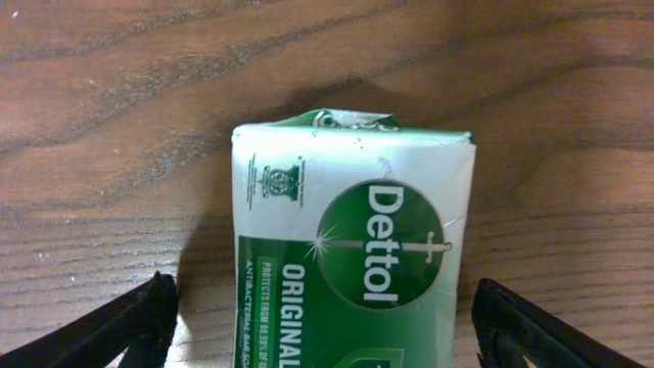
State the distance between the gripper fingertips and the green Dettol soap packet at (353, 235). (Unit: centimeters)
4
